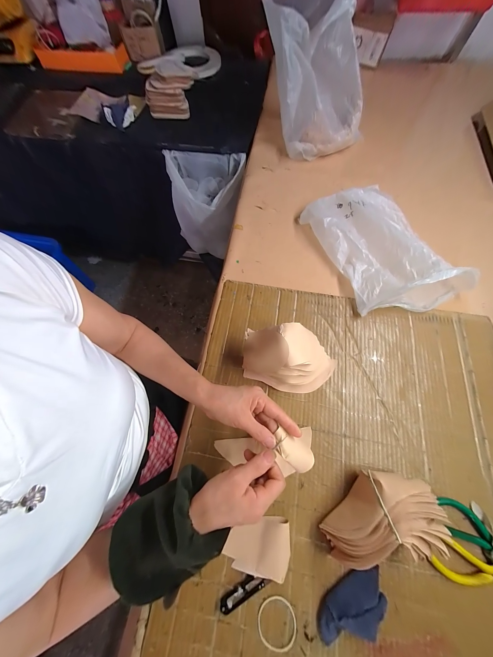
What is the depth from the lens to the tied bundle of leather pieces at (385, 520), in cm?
32.5
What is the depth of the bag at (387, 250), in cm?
50.5
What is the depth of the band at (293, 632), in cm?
31.2
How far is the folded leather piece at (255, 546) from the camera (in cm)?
33.7
